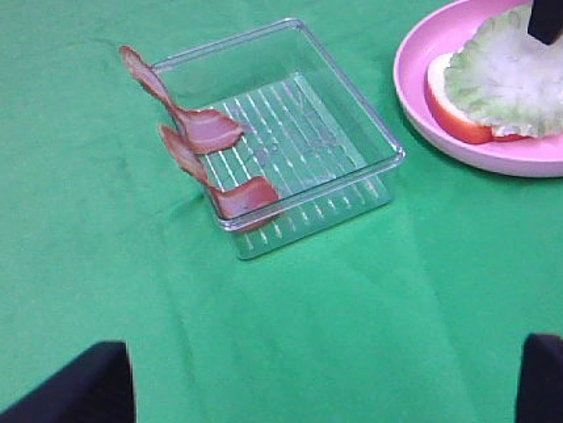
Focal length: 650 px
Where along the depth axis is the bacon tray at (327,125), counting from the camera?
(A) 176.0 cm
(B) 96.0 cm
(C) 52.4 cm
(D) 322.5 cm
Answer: C
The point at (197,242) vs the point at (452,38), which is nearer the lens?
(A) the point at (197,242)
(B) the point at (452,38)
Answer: A
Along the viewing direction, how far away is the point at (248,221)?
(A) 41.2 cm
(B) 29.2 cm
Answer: A
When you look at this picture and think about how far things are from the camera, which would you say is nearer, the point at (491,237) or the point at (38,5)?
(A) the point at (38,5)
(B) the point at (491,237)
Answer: B
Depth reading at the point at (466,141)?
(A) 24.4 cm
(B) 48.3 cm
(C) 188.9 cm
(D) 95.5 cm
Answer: B
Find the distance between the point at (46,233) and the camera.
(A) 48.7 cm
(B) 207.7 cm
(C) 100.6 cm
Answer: A
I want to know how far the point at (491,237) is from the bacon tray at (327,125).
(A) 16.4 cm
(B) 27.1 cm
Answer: A
